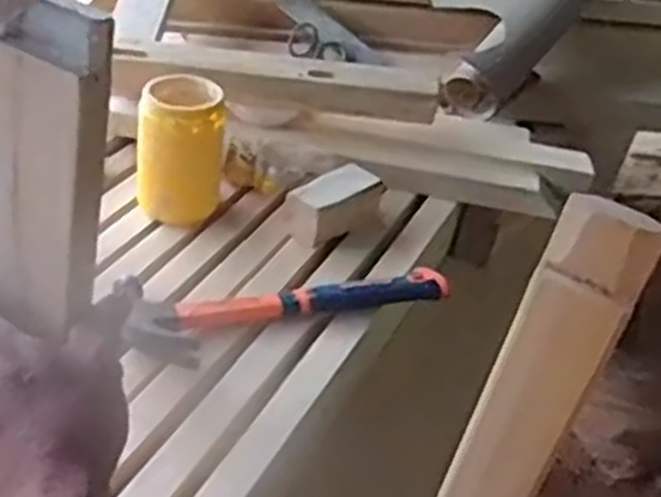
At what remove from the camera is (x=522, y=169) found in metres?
1.088

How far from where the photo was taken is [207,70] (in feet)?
3.489

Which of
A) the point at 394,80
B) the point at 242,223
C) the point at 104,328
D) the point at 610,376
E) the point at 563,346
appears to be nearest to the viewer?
the point at 563,346

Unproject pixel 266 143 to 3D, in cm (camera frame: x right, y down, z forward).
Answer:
(-7.9, -12.8, 106.3)

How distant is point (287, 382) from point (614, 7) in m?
0.836

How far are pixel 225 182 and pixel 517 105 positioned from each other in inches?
17.85

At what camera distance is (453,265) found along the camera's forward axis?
1.150m

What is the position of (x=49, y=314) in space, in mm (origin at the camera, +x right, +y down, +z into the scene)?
(-146, 34, 440)

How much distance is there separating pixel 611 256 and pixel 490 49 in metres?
0.893

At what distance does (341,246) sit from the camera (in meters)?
0.991

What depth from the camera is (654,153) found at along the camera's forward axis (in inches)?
75.21

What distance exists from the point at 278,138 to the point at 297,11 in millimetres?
318

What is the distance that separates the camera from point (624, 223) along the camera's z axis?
0.982ft

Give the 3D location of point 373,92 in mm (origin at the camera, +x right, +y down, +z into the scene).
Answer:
(49, -187, 1068)

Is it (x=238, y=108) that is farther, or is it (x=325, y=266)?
(x=238, y=108)

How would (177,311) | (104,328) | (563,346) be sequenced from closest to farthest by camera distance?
(563,346) → (104,328) → (177,311)

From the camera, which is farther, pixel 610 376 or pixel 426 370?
pixel 610 376

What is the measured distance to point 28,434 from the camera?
0.367 metres

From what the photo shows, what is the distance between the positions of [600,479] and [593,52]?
0.986 metres

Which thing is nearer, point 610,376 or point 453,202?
point 453,202

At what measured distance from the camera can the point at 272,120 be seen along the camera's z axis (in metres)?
1.083

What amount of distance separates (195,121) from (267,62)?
0.209 m

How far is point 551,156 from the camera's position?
1.099 metres
